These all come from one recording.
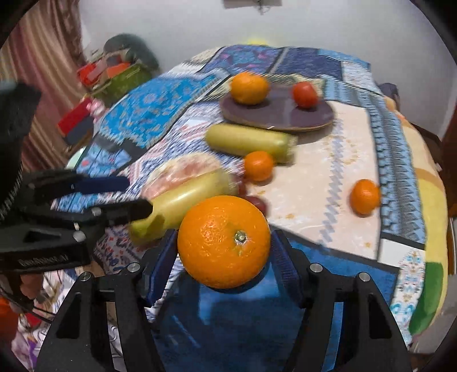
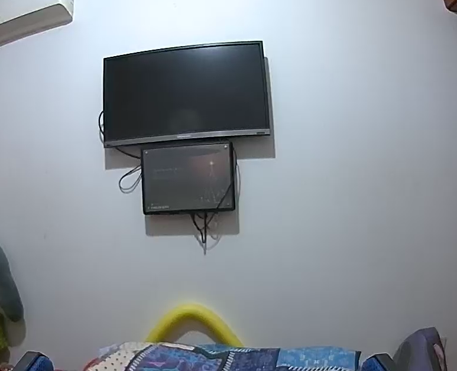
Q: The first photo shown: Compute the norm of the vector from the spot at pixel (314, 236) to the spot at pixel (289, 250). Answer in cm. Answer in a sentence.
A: The distance of the spot at pixel (314, 236) from the spot at pixel (289, 250) is about 7.9 cm.
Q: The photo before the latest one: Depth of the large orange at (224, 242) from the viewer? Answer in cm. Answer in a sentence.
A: The camera depth at the large orange at (224, 242) is 8.9 cm.
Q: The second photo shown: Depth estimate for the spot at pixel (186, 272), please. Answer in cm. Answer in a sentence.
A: The spot at pixel (186, 272) lies at roughly 158.2 cm from the camera.
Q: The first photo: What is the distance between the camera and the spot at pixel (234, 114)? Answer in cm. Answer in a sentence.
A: The camera sees the spot at pixel (234, 114) at a depth of 25.1 cm.
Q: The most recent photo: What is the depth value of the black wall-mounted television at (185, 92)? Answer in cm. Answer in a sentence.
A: The distance from the camera to the black wall-mounted television at (185, 92) comes out to 156.2 cm.
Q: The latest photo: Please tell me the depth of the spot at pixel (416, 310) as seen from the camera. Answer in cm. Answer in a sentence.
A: The distance from the camera to the spot at pixel (416, 310) comes out to 152.4 cm.
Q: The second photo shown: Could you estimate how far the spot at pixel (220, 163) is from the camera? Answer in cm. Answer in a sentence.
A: Relative to the camera, the spot at pixel (220, 163) sits at a depth of 152.7 cm.
